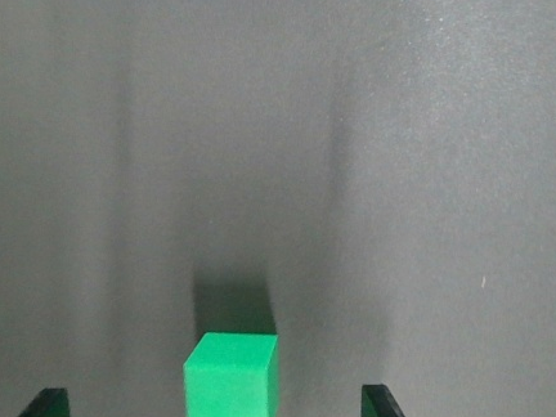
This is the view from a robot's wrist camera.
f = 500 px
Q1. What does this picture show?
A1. A bright green block sits on a plain grey surface, with the dark tips of a gripper showing at the bottom edge.

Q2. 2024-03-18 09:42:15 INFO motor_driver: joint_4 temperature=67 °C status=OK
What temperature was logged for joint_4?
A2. 67 °C

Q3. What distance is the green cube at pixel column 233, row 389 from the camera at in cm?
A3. 19.4 centimetres.

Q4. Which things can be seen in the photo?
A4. A green block, two dark gripper fingertips and a grey surface are in view.

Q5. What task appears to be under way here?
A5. Picking up or placing a block

